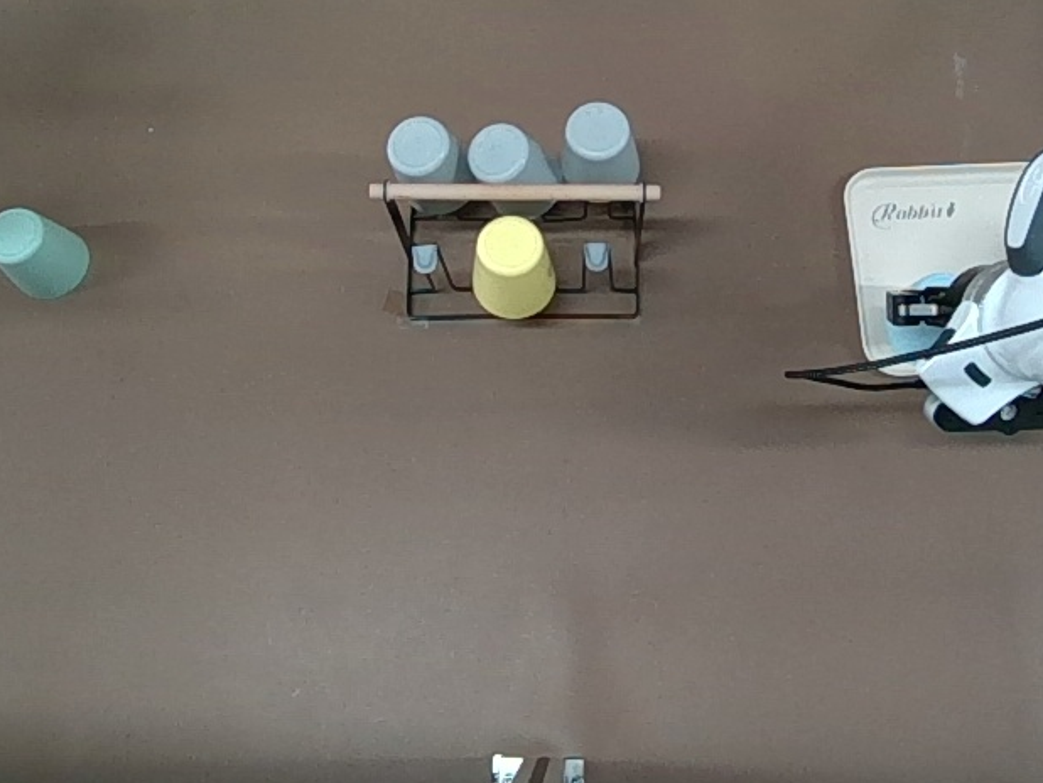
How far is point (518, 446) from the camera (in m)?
1.065
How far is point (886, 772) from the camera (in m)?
0.969
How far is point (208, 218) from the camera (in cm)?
114.4
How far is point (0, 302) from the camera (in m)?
1.116
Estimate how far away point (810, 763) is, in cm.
97.1
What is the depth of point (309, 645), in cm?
100.6
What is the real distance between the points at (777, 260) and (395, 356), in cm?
39.8
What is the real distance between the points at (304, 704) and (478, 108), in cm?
61.5
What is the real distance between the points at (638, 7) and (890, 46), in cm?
27.8
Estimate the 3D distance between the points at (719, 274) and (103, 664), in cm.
68.8
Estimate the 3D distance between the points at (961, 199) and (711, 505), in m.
0.415
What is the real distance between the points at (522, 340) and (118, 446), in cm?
40.4
